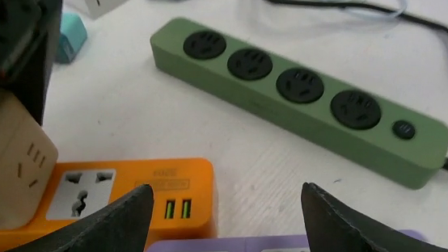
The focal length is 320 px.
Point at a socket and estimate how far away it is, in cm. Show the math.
Position in the image: (185, 44)
Endpoints: (150, 39), (443, 162)
Size in pixels = sqrt((443 - 150)^2 + (162 - 39)^2) = 318 px
Physical size ≈ 24.3 cm
Distance = focal length * physical size / size in pixels = 320 * 24.3 / 318 = 24.5 cm
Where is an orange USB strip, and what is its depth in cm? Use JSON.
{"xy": [81, 188], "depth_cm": 18.5}
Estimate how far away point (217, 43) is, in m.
0.263
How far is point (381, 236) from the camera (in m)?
0.085
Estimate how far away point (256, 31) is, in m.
0.318
